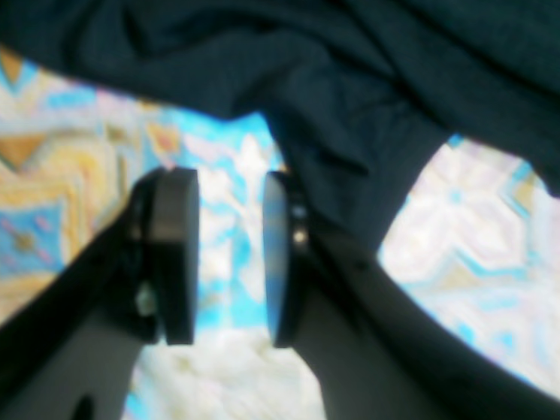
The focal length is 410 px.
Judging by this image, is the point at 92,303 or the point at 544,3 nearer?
the point at 92,303

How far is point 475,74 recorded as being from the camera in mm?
178

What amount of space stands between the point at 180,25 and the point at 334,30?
0.059 meters

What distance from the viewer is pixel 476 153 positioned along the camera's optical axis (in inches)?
7.66

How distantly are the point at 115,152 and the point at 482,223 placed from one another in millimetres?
161

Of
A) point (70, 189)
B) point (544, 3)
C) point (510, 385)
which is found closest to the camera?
point (510, 385)

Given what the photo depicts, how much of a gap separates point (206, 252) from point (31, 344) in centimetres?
10.9

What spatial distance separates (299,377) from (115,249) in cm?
12.0

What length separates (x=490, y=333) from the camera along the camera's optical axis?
197 millimetres

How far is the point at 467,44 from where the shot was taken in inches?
6.85

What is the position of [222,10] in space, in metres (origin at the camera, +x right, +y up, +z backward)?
(-0.022, 0.076, -0.158)

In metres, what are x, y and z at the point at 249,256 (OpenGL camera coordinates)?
(-0.013, -0.019, -0.169)

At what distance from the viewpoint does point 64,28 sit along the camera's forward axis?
0.147 metres

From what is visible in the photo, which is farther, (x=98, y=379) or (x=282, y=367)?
(x=282, y=367)

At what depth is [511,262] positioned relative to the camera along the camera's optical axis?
20.0cm

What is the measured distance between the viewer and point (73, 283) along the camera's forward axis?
0.071 meters

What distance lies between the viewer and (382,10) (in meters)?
0.169

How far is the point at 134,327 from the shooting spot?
90 millimetres

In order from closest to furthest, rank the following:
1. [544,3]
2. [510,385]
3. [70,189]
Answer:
[510,385] → [70,189] → [544,3]

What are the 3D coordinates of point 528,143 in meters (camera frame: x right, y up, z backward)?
(0.101, 0.027, -0.187)

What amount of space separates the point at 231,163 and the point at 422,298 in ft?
0.335

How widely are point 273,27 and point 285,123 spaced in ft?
0.120

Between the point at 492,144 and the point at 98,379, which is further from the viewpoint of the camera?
the point at 492,144
